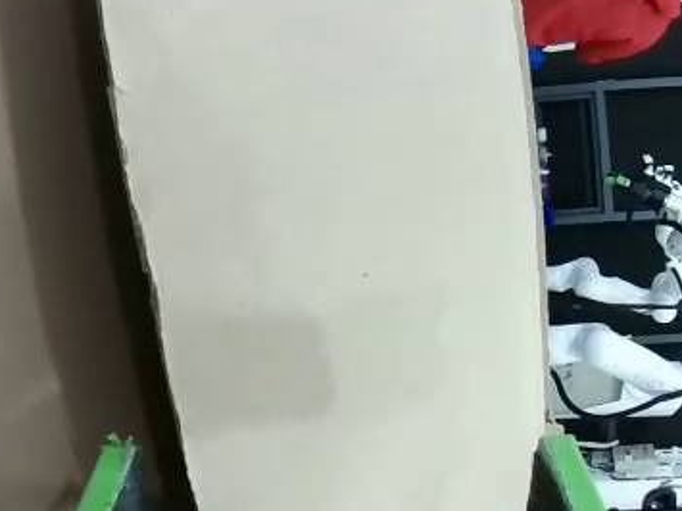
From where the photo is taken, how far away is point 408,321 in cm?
17.7

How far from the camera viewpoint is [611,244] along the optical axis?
4.61 m

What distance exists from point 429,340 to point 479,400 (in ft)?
0.10

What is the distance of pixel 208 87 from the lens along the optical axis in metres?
0.14

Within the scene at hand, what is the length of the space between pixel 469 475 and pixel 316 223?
9.6cm

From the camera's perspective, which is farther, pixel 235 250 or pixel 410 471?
pixel 410 471

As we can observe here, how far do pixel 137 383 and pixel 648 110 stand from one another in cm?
475.2

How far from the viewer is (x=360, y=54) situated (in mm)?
161

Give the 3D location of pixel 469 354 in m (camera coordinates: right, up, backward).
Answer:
(0.036, -0.028, -0.193)

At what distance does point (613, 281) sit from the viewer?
2550mm

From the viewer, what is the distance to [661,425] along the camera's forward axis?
4751 millimetres

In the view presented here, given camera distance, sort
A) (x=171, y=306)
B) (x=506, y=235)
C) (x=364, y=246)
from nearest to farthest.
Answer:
(x=171, y=306) → (x=364, y=246) → (x=506, y=235)

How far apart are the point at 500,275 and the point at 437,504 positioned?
69mm

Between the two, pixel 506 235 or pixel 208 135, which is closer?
pixel 208 135

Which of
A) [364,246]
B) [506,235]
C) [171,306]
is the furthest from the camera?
[506,235]

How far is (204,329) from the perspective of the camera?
0.462ft

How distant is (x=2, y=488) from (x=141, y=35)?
97mm

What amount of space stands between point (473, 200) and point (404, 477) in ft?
0.26

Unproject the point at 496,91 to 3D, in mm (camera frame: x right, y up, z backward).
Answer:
(45, 47, -192)

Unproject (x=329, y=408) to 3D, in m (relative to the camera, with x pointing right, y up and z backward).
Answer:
(-0.003, -0.036, -0.163)

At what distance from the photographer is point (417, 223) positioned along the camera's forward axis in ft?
0.58

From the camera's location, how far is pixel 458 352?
0.19 meters

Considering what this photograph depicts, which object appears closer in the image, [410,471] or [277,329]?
[277,329]
